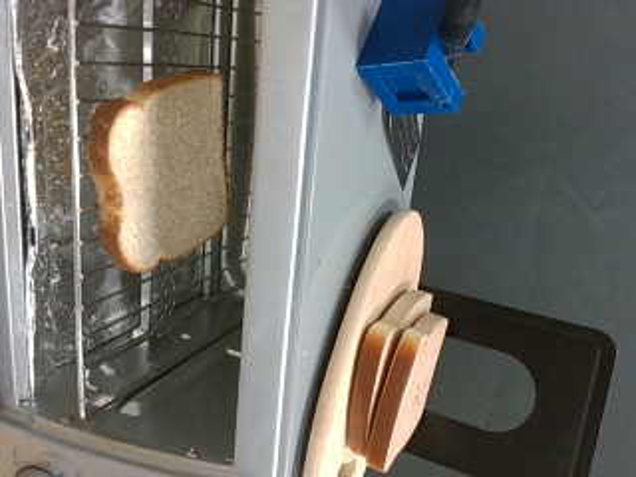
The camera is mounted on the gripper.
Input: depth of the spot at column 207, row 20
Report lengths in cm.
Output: 44.6 cm
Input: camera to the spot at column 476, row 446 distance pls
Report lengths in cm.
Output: 41.8 cm
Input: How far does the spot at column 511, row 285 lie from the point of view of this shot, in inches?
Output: 22.9 in
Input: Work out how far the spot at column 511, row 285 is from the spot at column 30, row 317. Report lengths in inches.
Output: 16.3 in
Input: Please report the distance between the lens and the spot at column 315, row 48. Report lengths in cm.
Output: 26.5 cm
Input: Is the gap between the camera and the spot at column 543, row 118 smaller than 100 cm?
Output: yep
